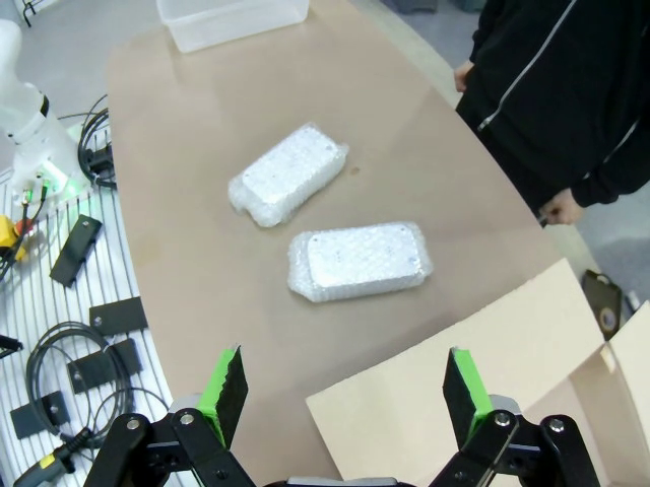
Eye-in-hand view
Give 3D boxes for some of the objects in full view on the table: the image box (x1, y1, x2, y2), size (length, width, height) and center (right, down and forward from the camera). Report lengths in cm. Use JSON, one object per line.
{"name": "bubble-wrapped white box", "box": [288, 222, 433, 302], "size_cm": [17.0, 8.1, 5.4], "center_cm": [4.1, 2.9, 46.2]}
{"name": "bubble-wrapped white box", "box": [229, 124, 348, 227], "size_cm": [16.2, 8.8, 5.3], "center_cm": [-5.1, -8.9, 51.2]}

